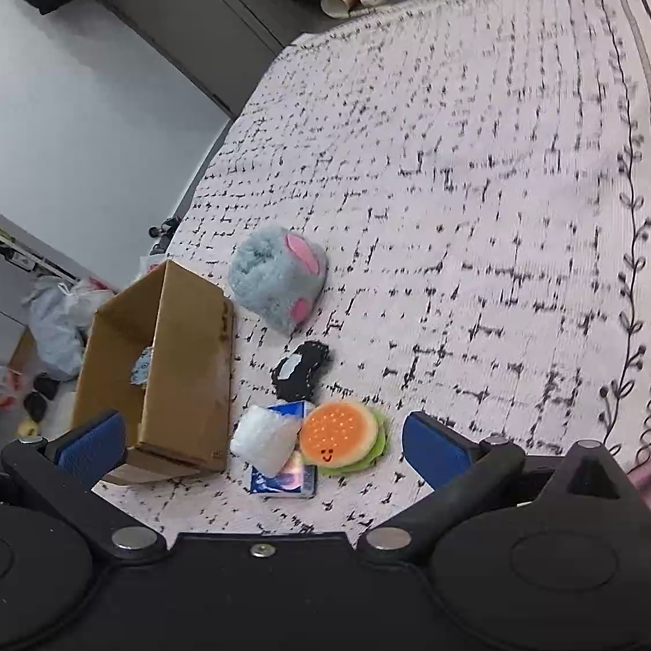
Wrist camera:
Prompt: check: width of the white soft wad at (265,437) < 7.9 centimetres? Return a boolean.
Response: True

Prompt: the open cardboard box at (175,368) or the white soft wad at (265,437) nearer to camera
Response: The white soft wad

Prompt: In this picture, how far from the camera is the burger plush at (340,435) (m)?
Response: 0.264 metres

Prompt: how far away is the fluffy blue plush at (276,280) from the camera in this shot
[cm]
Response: 35.7 centimetres

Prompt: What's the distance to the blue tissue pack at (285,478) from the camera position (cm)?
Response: 29.0 centimetres

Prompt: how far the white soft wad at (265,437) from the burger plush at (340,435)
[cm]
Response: 5.0 centimetres

